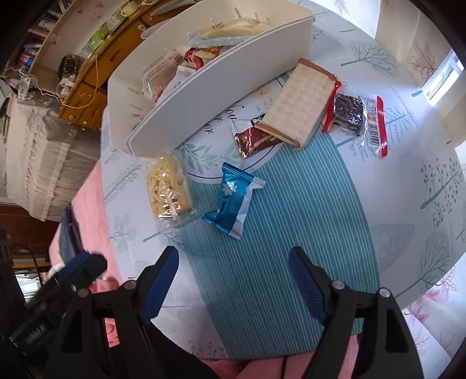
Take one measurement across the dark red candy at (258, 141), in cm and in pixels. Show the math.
Actual size ≈ 3.0 cm
Edges: (251, 126), (262, 150)
Size in pixels = √((262 - 251)² + (150 - 126)²) = 26 px
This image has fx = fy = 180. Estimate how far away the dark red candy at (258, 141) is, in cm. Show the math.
Distance from the camera = focal length · actual size / size in pixels = 180 · 3.0 / 26 = 20.8 cm
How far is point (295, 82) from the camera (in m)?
0.17
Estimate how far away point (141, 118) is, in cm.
26.1
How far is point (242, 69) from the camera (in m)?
0.16
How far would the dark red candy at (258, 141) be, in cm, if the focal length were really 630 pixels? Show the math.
Distance from the camera = focal length · actual size / size in pixels = 630 · 3.0 / 26 = 72.7 cm
